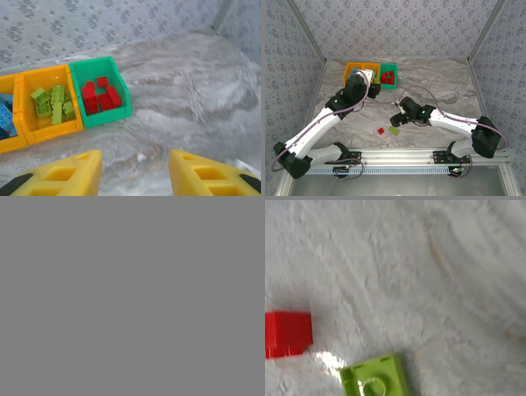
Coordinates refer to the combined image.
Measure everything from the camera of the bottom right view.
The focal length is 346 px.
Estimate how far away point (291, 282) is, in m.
0.209
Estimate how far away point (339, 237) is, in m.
0.203
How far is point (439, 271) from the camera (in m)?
0.186
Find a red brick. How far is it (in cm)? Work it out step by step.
Position in the image: (269, 333)
Edges: (267, 311), (272, 357)
Span in pixels = sqrt((272 - 267)^2 + (357 - 311)^2) = 46 px
Physical span: about 2.4 cm
Distance from the camera = focal length * physical span / span in pixels = 346 * 2.4 / 46 = 18.1 cm
